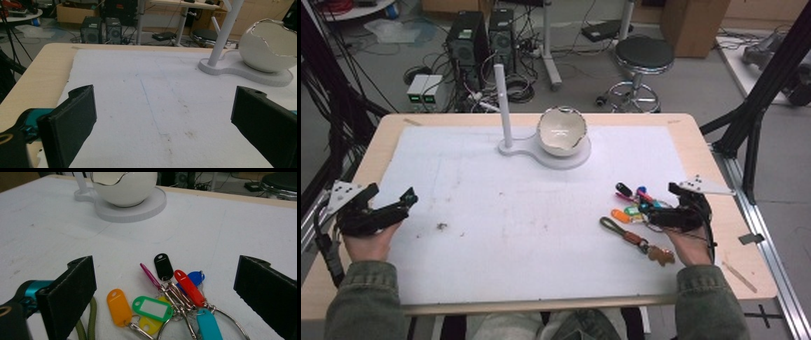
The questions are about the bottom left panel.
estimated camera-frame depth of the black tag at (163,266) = 8 in.
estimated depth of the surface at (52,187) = 20 in.
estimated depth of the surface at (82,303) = 3 in.
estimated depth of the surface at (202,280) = 8 in.
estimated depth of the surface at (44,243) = 11 in.
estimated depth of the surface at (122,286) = 8 in.
